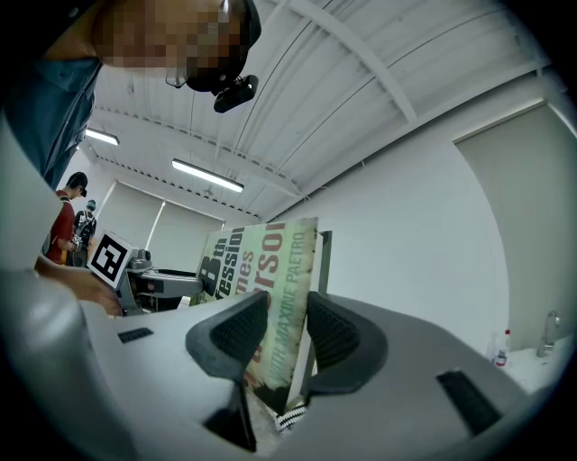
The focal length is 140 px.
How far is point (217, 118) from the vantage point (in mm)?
1255

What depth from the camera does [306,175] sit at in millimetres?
2046

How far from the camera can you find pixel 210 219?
3.286 metres

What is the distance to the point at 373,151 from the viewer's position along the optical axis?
1247 mm

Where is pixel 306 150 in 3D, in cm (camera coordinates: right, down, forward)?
(21.0, -100.4, 163.0)

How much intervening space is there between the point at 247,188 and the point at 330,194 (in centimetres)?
163.2

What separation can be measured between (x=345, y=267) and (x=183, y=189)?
383.9 centimetres

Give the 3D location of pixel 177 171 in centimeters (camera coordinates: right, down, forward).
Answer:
(-230.8, -115.1, 219.8)

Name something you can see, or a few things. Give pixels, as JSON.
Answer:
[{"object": "book", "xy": [270, 279]}]

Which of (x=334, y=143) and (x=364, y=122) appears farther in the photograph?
(x=334, y=143)

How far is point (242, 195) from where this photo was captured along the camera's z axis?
2872 millimetres

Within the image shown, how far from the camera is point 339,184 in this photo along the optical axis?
1770mm

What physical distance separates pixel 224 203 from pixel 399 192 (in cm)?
352.3

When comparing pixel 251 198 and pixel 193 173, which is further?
pixel 251 198

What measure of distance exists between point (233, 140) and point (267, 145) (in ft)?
1.553

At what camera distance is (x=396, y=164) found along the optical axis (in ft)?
3.603

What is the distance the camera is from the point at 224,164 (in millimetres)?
1754
